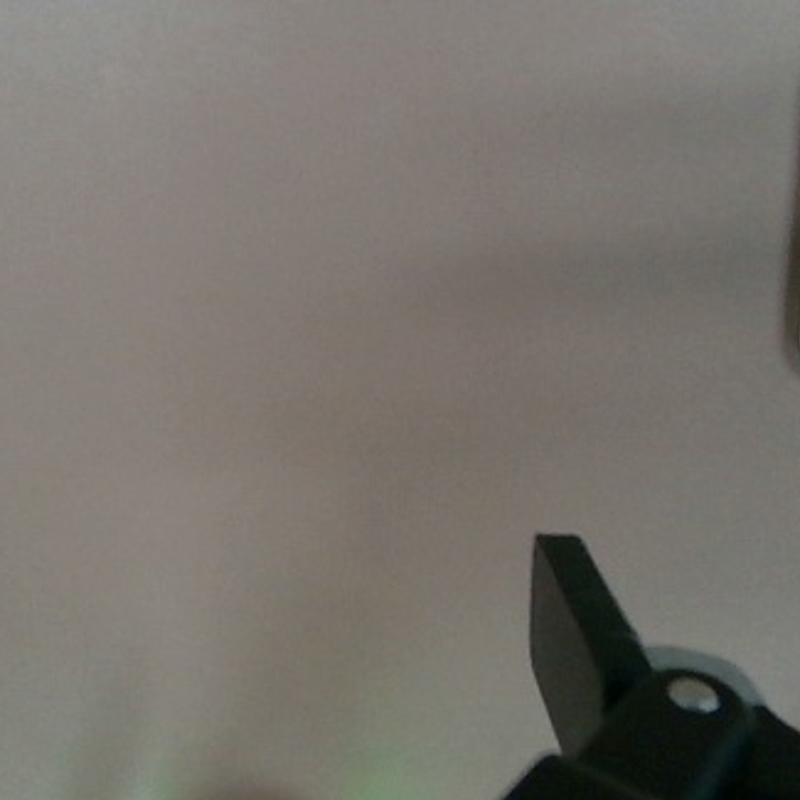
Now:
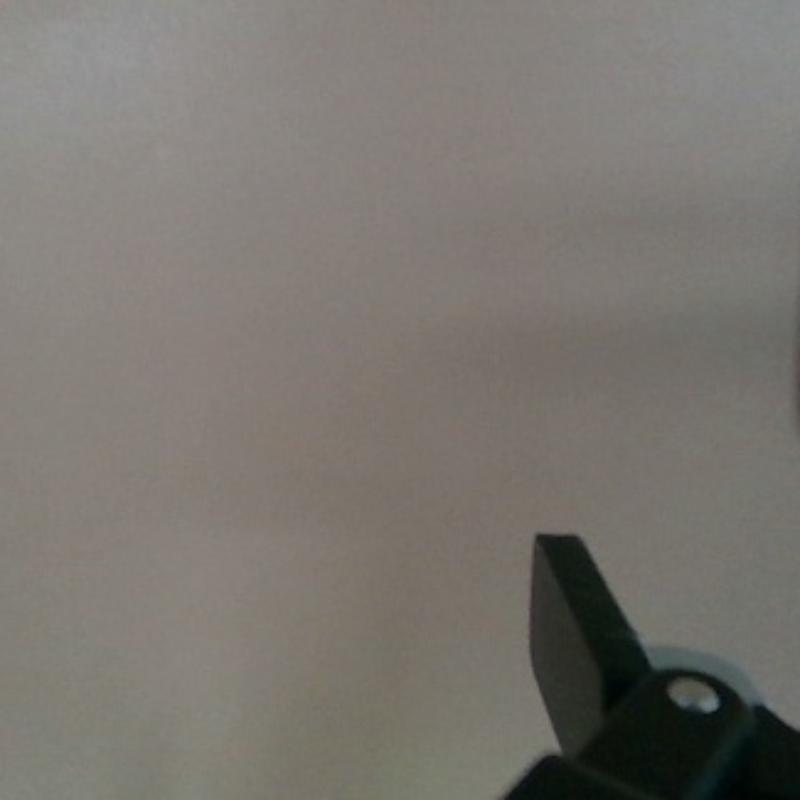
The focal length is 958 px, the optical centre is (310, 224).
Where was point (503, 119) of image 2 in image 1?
[476, 31]
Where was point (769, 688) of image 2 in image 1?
[747, 611]
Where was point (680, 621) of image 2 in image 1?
[659, 548]
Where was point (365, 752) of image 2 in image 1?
[340, 682]
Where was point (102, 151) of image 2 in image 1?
[45, 72]
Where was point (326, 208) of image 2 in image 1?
[288, 129]
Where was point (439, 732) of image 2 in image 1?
[414, 661]
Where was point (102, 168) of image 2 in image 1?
[46, 91]
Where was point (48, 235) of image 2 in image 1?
out of view
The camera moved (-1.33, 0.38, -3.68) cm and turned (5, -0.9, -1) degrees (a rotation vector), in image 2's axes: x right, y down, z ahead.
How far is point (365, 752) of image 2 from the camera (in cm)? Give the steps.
Match in image 1: (340, 682)
Lens distortion: small
With the camera's turn undone = (340, 682) rotated by (-5, 0.9, 1) degrees = (348, 790)
Disparity in y = 790 - 752 = 38 px
Pixels from centre = 790 - 224 = 566 px
Depth = (focal length * move down - pixels from centre * move ahead) / disparity = (958 * 0.38 - 566 * (-3.68)) / 38 = (364.04 - (-2082.88)) / 38 = 2446.92 / 38 = 64.4 cm
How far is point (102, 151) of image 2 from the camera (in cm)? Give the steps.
Match in image 1: (45, 72)
Lens distortion: small
With the camera's turn undone = (45, 72) rotated by (-5, 0.9, 1) degrees = (66, 153)
Disparity in x = 66 - 102 = -36 px
Pixels from centre = 66 - 310 = -244 px
Depth = (focal length * move right - pixels from centre * move ahead) / disparity = (958 * (-1.33) - (-244) * (-3.68)) / (-36) = (-1274.14 - 897.92) / (-36) = -2172.06 / (-36) = 60.3 cm
